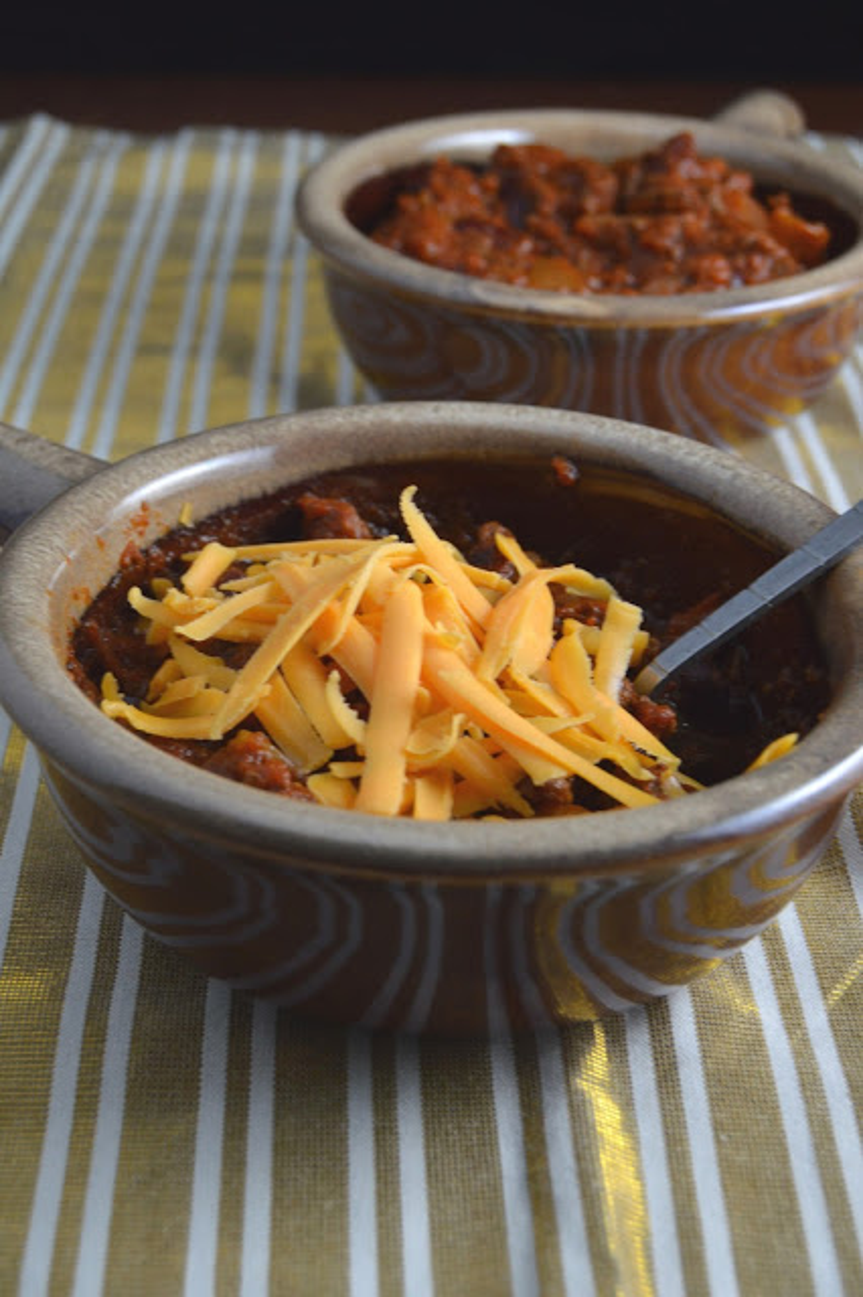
1. I'd like the distance from the camera to the bowl handle at (764, 114). In cm, please. Tell me briefly.
Around 60.5 cm.
